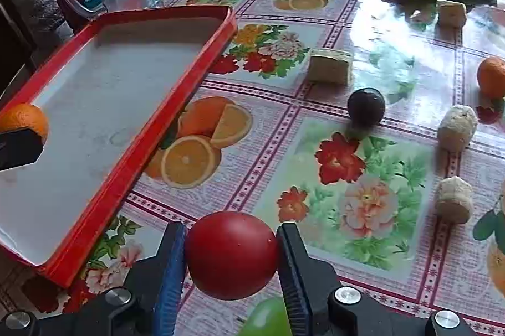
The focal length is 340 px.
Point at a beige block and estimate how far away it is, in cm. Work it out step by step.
Pixel: (329, 66)
Edges: (307, 64), (352, 69)
Span in the image = √((352 - 307)² + (69 - 64)²) = 45 px
Actual span ≈ 3.6 cm
Depth = focal length · actual span / span in the image = 340 · 3.6 / 45 = 27.2 cm
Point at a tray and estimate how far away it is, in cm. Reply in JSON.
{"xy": [166, 118], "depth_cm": 25.3}
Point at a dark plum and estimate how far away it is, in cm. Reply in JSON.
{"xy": [366, 107], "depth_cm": 21.8}
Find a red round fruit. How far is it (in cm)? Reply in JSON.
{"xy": [232, 254], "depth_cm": 10.3}
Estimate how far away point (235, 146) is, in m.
0.243
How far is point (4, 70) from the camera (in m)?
1.103
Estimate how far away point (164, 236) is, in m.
0.109
